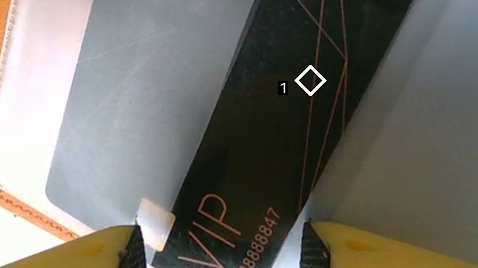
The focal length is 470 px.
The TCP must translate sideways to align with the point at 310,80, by 1.6 centimetres right.
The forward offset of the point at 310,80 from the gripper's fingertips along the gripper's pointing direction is 0.7 centimetres.
